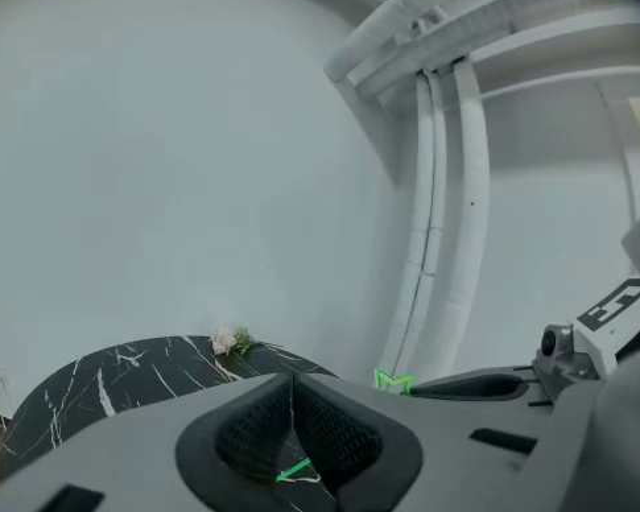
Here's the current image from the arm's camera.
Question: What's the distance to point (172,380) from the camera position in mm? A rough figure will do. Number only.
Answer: 364

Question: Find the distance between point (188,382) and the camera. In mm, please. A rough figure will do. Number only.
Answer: 381

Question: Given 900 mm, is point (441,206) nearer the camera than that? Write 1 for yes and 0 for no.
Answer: 1

